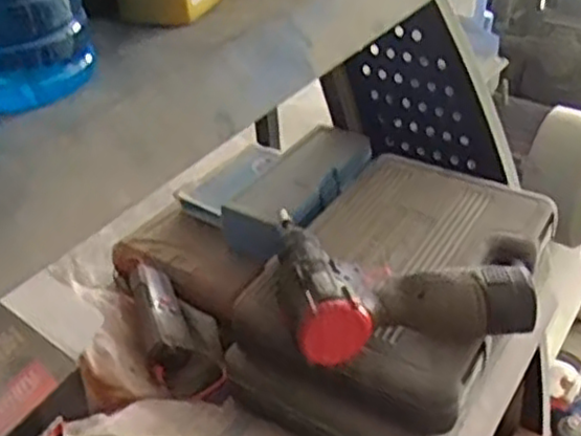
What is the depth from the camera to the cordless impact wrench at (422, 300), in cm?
63.5
